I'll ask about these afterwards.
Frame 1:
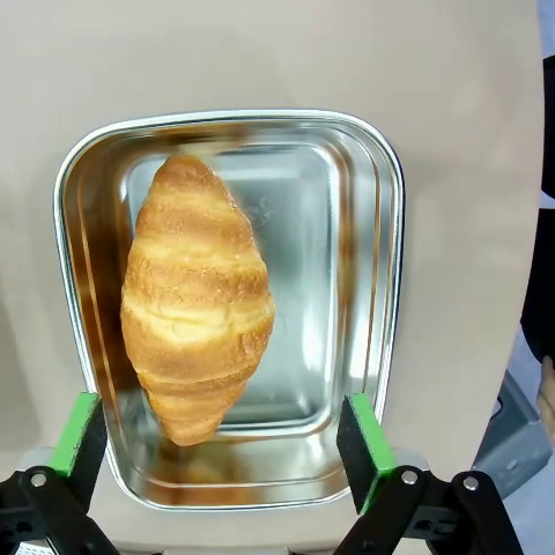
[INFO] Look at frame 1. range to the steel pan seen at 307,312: 0.213 meters
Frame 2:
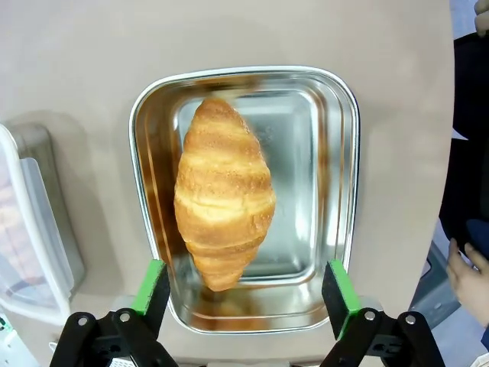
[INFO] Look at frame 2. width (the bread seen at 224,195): 0.067 meters
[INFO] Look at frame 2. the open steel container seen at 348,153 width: 0.128 meters
